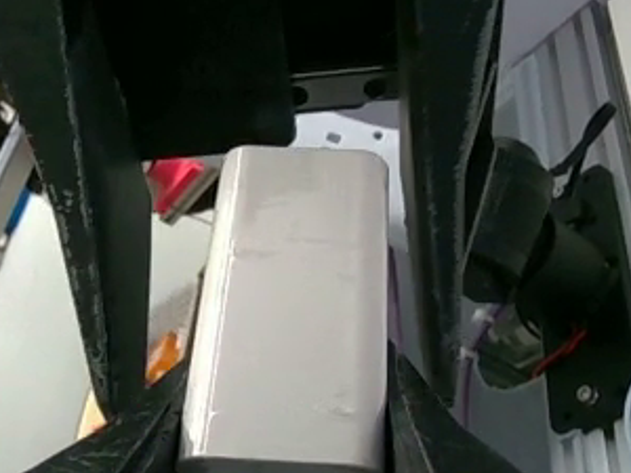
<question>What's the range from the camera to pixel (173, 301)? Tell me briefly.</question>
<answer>58.7 inches or so.</answer>
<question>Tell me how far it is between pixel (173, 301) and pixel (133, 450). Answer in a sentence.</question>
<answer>The distance is about 55.8 inches.</answer>
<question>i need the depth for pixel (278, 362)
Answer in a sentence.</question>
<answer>It's about 4.5 inches away.</answer>
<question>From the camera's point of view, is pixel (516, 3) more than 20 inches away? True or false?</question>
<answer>True.</answer>
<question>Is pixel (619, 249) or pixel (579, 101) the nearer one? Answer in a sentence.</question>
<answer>Pixel (619, 249) sits closer.</answer>
